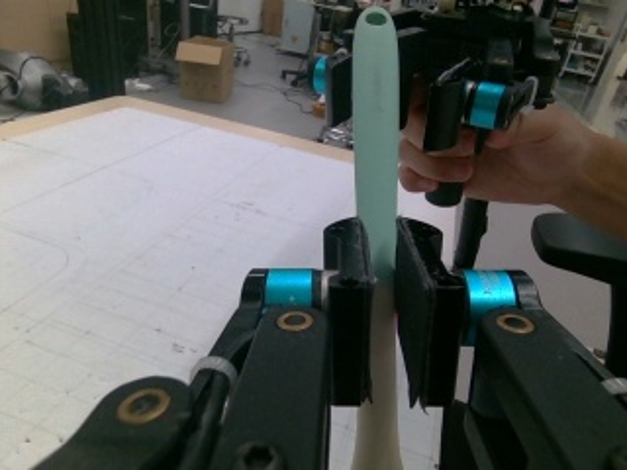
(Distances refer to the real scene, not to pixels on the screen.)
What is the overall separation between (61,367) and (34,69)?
2.510 metres

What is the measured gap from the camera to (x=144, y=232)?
370 mm

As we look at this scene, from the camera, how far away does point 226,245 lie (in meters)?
0.368

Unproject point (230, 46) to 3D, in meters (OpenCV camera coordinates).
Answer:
(-0.563, -1.286, 2.921)

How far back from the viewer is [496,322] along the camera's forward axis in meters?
0.069

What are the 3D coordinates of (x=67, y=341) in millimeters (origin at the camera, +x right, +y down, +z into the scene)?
(-146, 64, 261)

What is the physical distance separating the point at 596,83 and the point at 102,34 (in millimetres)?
4293

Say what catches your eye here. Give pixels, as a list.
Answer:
- mint-green stick [375,128]

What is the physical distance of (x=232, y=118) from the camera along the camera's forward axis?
273.4cm

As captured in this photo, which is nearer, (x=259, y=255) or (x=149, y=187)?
(x=259, y=255)

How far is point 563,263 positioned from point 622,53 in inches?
179.19

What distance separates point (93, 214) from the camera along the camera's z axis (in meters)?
0.383

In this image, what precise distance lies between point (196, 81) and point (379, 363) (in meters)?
3.102

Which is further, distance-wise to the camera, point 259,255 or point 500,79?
point 259,255

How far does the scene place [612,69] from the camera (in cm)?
375.6

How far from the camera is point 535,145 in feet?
0.779

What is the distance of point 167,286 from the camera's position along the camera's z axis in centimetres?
31.3

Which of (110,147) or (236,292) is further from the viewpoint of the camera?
(110,147)
